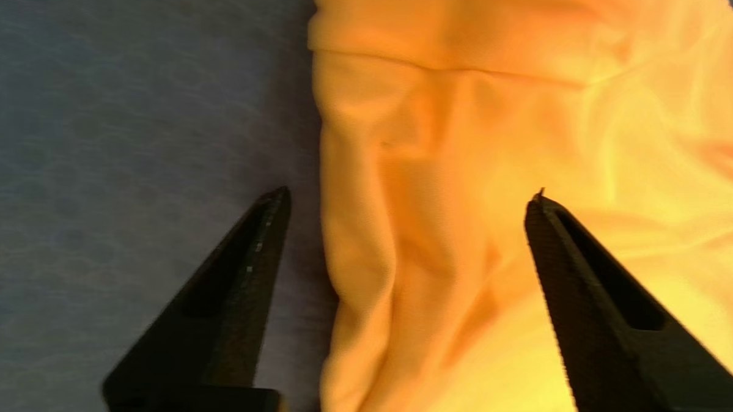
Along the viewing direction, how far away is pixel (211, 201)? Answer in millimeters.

Roughly 120 mm.

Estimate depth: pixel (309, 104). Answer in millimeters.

Approximately 124 mm.

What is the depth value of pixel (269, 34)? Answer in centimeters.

Somewhere near 11.7 cm.

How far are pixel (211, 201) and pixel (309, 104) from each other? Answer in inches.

I'd say 1.6 in.

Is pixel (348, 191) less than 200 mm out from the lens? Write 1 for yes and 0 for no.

1

